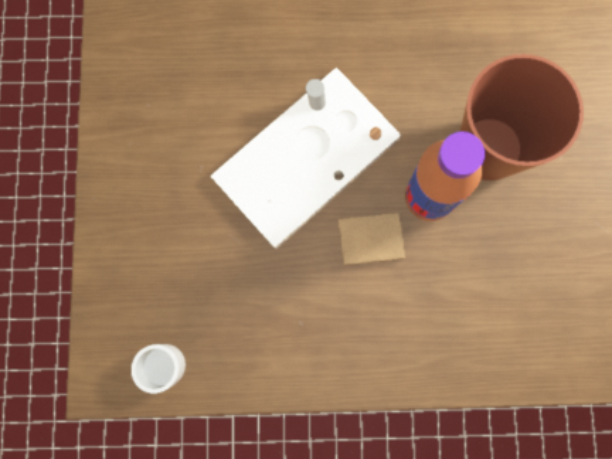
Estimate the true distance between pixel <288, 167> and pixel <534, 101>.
22.8 cm.
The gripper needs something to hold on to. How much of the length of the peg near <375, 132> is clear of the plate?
0.7 cm.
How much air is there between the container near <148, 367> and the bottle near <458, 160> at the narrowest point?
25.0 cm.
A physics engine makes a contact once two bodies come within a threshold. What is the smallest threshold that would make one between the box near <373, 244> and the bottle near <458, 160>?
1.1 cm.
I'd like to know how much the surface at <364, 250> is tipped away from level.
0°.
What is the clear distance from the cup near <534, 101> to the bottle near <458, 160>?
0.6 cm.
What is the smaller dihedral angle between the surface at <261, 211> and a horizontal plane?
1°.
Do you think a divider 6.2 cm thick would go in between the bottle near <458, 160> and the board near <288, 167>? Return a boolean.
False
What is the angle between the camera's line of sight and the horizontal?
81°.
